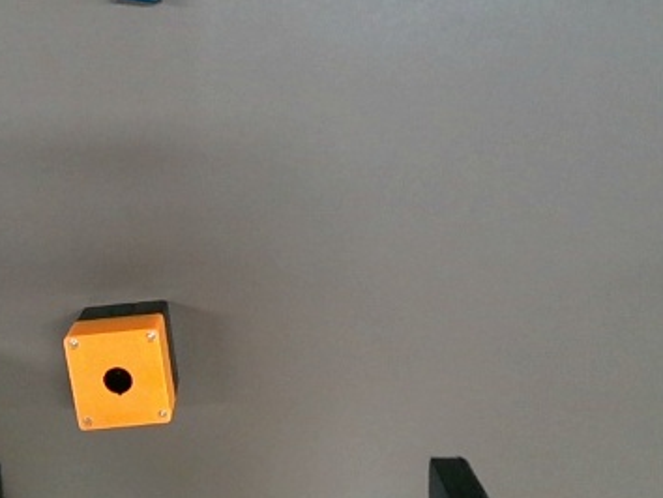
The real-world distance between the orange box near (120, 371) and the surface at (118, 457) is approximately 12.1 cm.
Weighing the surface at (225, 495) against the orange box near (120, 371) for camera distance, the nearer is the orange box near (120, 371).
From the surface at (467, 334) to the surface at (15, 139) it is 40.2 cm.
